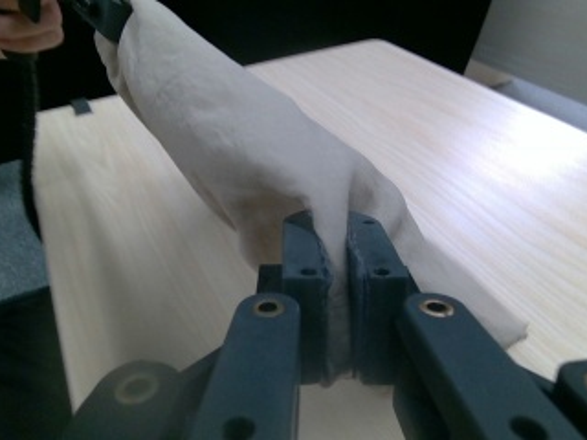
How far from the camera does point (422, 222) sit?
369 millimetres

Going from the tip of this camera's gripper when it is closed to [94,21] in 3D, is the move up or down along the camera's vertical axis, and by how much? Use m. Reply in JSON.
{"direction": "up", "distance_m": 0.118}

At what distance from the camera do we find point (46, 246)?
345 millimetres

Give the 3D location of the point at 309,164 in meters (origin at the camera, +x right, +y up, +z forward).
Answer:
(0.005, 0.017, 0.124)

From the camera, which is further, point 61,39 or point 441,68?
point 441,68

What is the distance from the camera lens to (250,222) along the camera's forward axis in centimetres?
14.0

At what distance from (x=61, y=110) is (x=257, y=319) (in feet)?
1.91

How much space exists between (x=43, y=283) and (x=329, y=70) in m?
1.01

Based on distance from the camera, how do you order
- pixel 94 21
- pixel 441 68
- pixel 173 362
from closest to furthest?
1. pixel 94 21
2. pixel 173 362
3. pixel 441 68

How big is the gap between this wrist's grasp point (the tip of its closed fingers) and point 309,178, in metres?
0.02

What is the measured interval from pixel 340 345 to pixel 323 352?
0.01 metres

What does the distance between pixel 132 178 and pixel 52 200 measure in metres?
0.08

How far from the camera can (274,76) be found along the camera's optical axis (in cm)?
61.7

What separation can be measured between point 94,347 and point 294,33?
47.44 inches

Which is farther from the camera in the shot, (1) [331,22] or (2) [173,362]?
(1) [331,22]

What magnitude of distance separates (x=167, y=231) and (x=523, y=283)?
0.30 meters

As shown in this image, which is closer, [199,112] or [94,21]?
[199,112]

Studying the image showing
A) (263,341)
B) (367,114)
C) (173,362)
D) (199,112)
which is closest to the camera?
(263,341)

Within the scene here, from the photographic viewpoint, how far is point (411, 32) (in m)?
1.40

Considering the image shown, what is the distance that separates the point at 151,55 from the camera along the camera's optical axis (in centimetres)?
18.2

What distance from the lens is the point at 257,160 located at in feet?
0.42

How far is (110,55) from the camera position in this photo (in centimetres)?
22.9

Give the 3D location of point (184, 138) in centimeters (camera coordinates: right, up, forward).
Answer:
(-4.4, 3.3, 15.9)

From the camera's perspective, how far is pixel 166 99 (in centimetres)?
16.8

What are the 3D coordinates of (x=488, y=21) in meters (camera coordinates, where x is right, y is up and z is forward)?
(0.835, 0.851, 1.693)

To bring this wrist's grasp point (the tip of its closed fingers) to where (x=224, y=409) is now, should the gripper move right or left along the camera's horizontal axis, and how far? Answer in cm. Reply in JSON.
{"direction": "left", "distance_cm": 1.7}

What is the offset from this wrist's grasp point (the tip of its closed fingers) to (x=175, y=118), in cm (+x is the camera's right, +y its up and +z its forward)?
(-5.7, 4.8, 5.0)
